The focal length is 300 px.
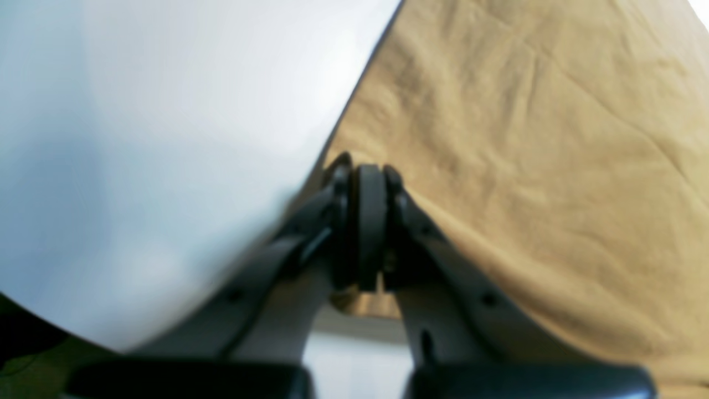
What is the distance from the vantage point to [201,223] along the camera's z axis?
0.130 metres

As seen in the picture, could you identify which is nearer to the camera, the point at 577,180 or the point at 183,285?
the point at 183,285

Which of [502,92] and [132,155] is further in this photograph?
[502,92]

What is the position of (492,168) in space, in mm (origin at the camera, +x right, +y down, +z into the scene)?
(73, -19, 165)

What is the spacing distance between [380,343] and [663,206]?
230mm

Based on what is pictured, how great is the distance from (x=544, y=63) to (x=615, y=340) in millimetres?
177

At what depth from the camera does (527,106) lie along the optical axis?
7.12 inches

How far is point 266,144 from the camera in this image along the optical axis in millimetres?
138

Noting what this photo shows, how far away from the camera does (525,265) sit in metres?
0.167

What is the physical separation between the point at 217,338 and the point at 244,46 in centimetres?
12.8

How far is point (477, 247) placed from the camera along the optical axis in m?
0.158

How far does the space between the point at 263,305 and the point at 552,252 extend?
174 mm

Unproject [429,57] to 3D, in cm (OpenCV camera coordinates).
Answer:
(3.7, -7.8, 16.2)

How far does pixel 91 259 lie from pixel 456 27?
0.680 ft

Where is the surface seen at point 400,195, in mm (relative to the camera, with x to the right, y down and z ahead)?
(13, -2, 101)

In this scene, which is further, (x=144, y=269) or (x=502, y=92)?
(x=502, y=92)

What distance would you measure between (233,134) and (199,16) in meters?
0.053

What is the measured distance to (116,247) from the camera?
0.121 metres

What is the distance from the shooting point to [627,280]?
0.192 metres

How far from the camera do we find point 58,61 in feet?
0.377

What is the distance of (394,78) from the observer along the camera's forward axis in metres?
0.156
